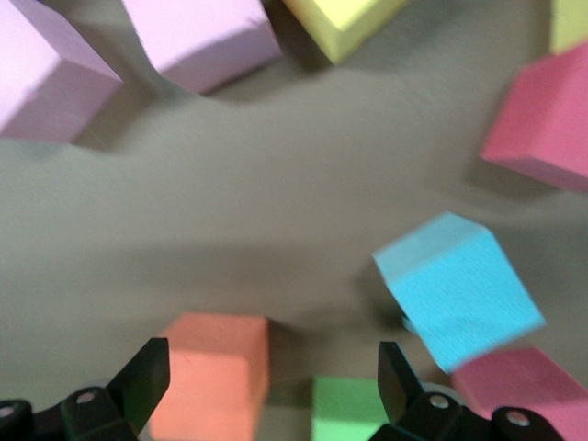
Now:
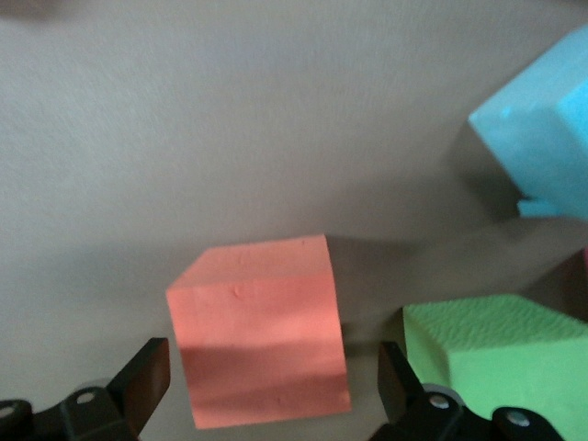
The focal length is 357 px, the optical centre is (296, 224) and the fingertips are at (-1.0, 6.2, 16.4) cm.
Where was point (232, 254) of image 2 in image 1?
[197, 323]
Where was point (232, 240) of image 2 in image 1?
[202, 309]
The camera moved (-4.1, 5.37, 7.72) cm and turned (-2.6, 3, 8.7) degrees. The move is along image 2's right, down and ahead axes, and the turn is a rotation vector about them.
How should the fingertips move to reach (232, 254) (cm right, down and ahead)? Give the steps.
In image 1: (197, 323)
Lens distortion: small
Corrected for the turn = (197, 323) rotated by (2.6, -3, -8.7) degrees = (193, 322)
Shift in y = 322 − 254 = 68 px
Pixels from centre = 322 − 224 = 98 px
Depth = (focal length × move down − pixels from centre × move ahead) / shift = (357 × 5.37 − 98 × 7.72) / 68 = (1917.09 − 756.56) / 68 = 1160.53 / 68 = 17.1 cm
Right of the camera = (x − centre x) × depth / focal length = (232 − 296) × 17.1 / 357 = -3.1 cm
Down from the camera = (y − centre y) × depth / focal length = (254 − 224) × 17.1 / 357 = 1.4 cm
Offset = (right, down, depth) − fingertips = (-3.1, 1.4, 17.1) − (-1.0, 6.2, 16.4) = (-2.1, -4.8, 0.7) cm
Would closing now pinch that exact spot? no
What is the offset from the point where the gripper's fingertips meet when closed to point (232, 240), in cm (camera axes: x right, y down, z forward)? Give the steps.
In image 1: (202, 309)
Lens distortion: small
Corrected for the turn = (202, 309) rotated by (2.6, -3, -8.7) degrees = (196, 308)
Shift in y = 308 − 240 = 68 px
Pixels from centre = 308 − 224 = 84 px
Depth = (focal length × move down − pixels from centre × move ahead) / shift = (357 × 5.37 − 84 × 7.72) / 68 = (1917.09 − 648.48) / 68 = 1268.61 / 68 = 18.7 cm
Right of the camera = (x − centre x) × depth / focal length = (232 − 296) × 18.7 / 357 = -3.4 cm
Down from the camera = (y − centre y) × depth / focal length = (240 − 224) × 18.7 / 357 = 0.8 cm
Offset = (right, down, depth) − fingertips = (-3.4, 0.8, 18.7) − (-1.0, 6.2, 16.4) = (-2.4, -5.4, 2.3) cm
Would closing now pinch that exact spot? no
